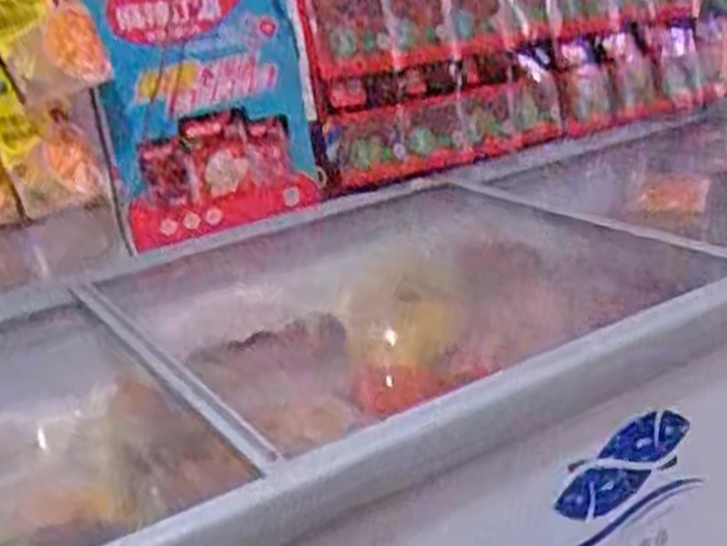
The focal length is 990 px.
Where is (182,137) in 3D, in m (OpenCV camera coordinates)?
(-0.334, -0.255, 1.937)

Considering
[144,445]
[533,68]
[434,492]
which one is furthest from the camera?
[533,68]

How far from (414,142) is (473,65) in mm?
387

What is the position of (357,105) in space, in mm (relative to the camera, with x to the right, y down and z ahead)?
(-9, -338, 2037)

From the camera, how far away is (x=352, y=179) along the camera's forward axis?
213.7cm

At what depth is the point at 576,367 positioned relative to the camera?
117.6 cm

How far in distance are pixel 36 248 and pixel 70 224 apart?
2.70 inches

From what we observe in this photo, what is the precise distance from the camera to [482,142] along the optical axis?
2.112 metres

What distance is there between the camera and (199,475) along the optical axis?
1572mm

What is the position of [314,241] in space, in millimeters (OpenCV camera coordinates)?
(-93, -63, 2013)

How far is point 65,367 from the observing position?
5.648ft

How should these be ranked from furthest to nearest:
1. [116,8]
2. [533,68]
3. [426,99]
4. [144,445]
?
[533,68] → [426,99] → [116,8] → [144,445]

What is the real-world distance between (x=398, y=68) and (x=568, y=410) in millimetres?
1074

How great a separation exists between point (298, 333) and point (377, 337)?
0.182m

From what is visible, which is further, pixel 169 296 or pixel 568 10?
pixel 568 10

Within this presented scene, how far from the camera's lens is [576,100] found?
2387mm

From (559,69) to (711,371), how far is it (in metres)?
1.210

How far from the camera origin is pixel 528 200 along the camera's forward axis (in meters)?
2.054

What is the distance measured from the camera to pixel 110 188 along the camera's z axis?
1852 mm

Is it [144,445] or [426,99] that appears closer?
[144,445]

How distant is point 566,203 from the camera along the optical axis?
6.713 feet

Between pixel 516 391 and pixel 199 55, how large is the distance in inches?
41.27

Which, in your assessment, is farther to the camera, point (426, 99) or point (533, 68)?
point (533, 68)
